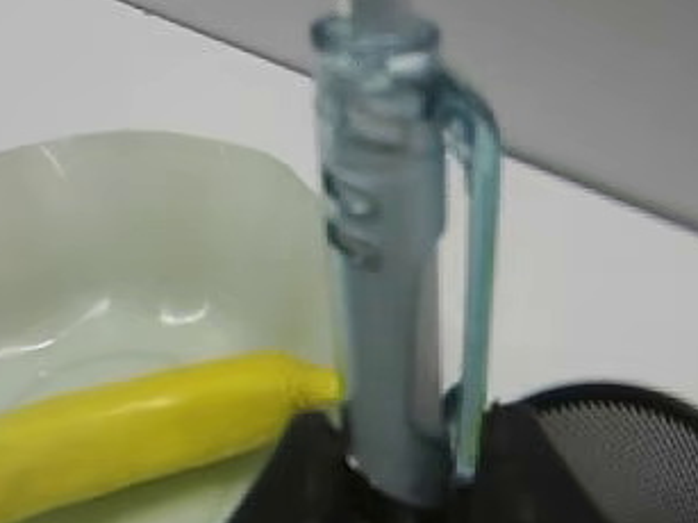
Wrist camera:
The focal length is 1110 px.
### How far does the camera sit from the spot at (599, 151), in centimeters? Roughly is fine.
It's about 44 cm away.

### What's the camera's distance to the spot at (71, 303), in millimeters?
Estimated at 435 mm.

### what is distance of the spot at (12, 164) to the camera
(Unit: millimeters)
Looks like 426 mm.

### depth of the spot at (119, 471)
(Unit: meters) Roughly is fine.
Somewhere near 0.36 m.

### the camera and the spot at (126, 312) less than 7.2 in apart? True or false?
false

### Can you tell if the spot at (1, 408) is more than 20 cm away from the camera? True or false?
true

